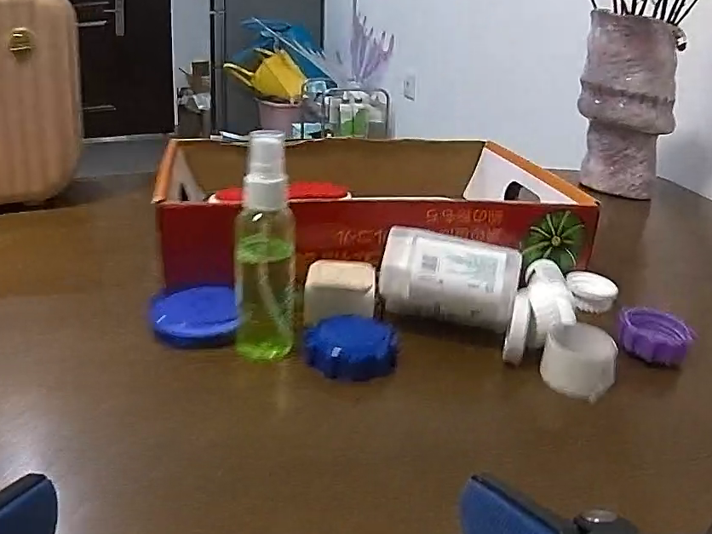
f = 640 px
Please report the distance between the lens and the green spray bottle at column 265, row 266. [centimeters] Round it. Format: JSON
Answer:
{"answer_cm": 34}
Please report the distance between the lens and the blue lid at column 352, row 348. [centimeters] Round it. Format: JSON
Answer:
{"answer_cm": 34}
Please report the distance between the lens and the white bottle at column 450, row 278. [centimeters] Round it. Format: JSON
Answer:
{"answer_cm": 36}
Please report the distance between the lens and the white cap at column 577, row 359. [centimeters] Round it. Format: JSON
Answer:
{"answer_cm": 32}
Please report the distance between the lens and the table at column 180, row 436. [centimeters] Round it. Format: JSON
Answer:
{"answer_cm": 30}
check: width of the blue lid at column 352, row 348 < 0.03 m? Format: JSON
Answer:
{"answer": false}
